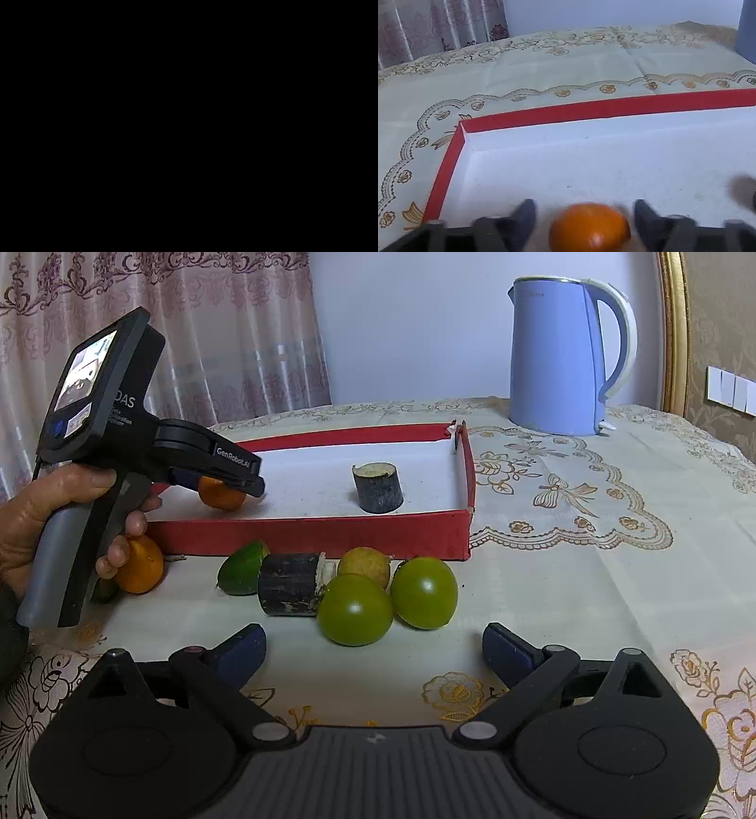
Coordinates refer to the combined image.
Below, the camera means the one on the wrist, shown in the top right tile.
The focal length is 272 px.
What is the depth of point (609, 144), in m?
0.233
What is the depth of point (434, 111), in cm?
30.6
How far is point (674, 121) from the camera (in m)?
0.241
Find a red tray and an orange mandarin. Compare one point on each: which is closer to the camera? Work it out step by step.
Red tray: at (612, 105), depth: about 23.1 cm
Orange mandarin: at (589, 236), depth: about 12.5 cm
Compare the depths: 12.5 < 23.1
Closer: orange mandarin
